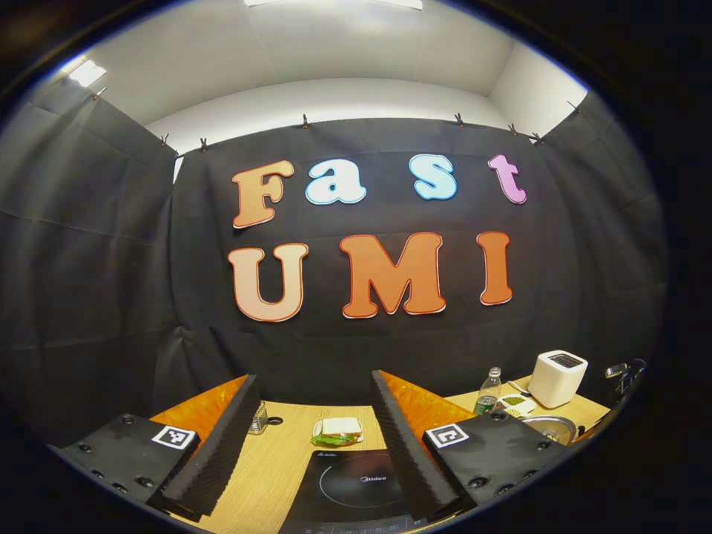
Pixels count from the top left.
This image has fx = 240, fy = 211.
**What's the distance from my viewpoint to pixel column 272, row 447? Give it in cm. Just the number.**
42.7

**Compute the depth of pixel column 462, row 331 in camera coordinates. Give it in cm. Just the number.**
75.2

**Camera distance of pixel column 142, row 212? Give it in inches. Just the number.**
24.6

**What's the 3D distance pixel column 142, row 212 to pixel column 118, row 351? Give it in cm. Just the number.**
62.0

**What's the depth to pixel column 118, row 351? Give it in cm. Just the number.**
40.1

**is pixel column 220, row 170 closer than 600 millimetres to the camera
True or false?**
false

